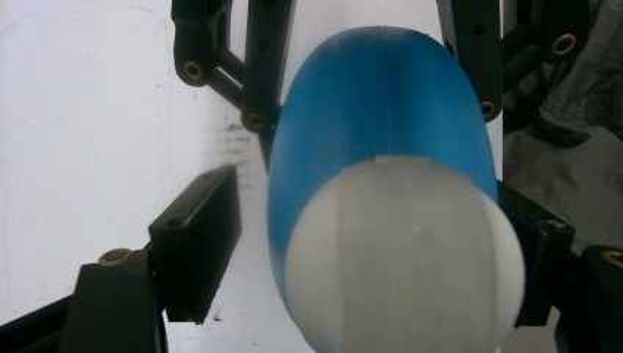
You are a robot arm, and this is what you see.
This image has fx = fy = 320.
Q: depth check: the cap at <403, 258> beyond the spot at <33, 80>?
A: No.
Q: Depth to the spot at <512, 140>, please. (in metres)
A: About 0.406 metres.
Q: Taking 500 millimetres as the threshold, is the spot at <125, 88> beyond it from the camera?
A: No.
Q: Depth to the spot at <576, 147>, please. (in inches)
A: About 13.2 inches.
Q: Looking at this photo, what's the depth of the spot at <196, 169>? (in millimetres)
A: About 298 millimetres.
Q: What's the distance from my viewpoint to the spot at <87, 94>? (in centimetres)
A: About 30.7 centimetres.
